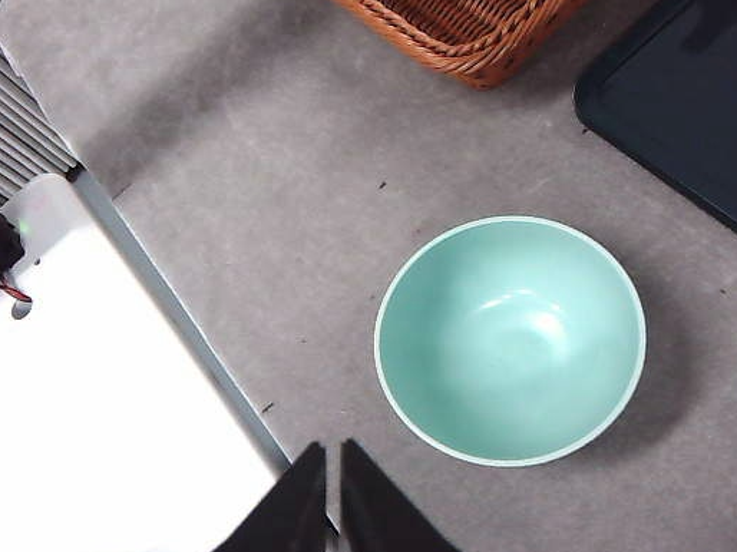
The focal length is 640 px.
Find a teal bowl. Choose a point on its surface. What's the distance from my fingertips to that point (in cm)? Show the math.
Where the fingertips would meet: at (334, 463), depth ≈ 12.3 cm
Teal bowl: at (511, 327), depth ≈ 34.6 cm
Ahead = object depth − fingertip depth = 34.6 − 12.3 = 22.3 cm
Right of the fingertips ≈ 9.6 cm
Down from the fingertips ≈ -1.9 cm
Distance = √(ahead² + right² + down²) = √(22.3² + 9.6² + (-1.9)²) = 24.4 cm
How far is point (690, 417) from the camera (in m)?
0.305
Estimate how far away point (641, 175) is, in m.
0.354
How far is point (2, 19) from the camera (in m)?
0.644
